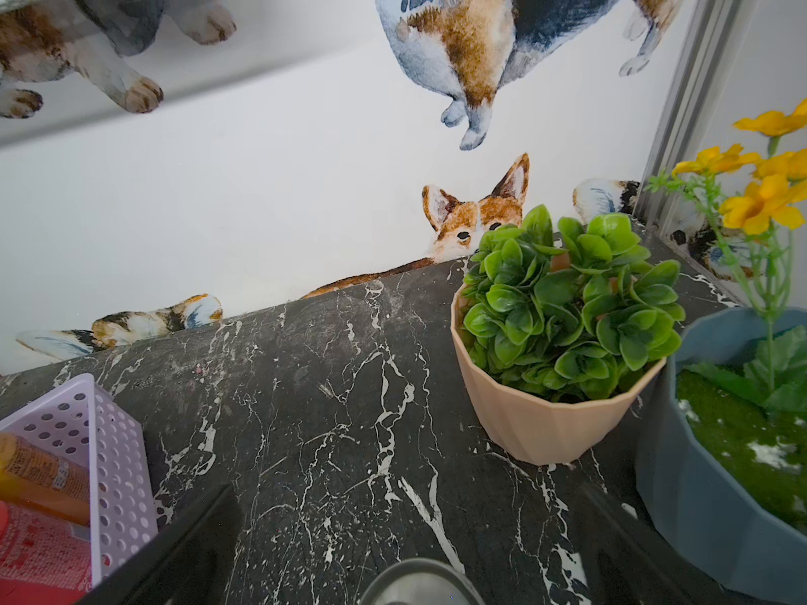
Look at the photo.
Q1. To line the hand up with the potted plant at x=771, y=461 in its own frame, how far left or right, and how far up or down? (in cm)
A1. Right 21.0 centimeters and down 7.4 centimeters.

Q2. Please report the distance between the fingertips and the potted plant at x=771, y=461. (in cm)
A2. 23.6 centimeters.

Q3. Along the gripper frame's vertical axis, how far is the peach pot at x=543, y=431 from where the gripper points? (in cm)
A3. Down 7.8 centimeters.

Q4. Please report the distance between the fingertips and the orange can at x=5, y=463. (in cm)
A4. 36.3 centimeters.

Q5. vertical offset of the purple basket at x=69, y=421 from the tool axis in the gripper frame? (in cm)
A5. Down 16.5 centimeters.

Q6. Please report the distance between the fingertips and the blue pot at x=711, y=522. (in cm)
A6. 18.2 centimeters.

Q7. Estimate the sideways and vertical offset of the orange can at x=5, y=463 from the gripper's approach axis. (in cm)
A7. Left 31.6 centimeters and down 13.2 centimeters.

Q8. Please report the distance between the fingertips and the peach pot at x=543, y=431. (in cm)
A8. 15.4 centimeters.

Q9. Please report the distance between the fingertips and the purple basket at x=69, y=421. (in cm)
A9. 43.2 centimeters.

